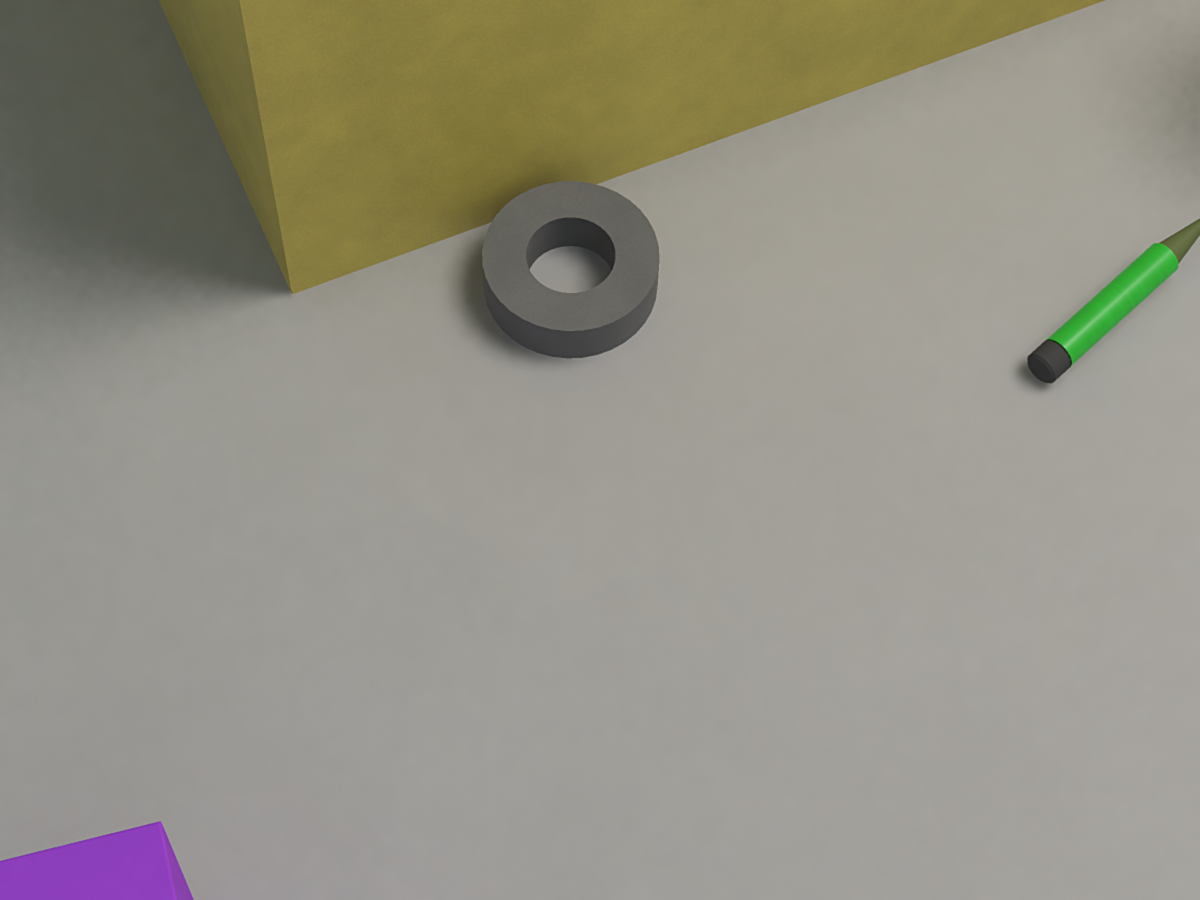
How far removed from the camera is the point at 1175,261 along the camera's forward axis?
0.89m

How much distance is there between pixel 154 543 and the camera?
84.3 centimetres

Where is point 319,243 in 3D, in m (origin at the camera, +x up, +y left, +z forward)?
(0.073, 0.099, 0.870)

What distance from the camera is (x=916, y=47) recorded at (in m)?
0.93

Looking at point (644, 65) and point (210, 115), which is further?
point (210, 115)

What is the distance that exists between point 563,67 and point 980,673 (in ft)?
0.82

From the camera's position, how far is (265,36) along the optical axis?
2.500 ft

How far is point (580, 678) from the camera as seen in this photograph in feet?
2.69

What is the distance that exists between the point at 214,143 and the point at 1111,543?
0.36m

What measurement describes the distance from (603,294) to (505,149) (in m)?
0.06

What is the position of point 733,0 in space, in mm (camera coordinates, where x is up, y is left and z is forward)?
(156, -46, 853)

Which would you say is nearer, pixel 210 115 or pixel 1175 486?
pixel 1175 486

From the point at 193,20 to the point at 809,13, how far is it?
8.61 inches

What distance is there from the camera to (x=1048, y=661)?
82.7 cm

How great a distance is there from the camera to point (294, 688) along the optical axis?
2.684ft

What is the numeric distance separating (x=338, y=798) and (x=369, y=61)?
0.24 metres

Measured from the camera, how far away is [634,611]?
833 millimetres

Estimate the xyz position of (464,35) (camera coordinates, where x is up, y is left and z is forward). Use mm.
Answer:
(135, 44, 805)

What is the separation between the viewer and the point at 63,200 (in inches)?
35.76

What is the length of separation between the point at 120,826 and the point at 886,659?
0.846ft
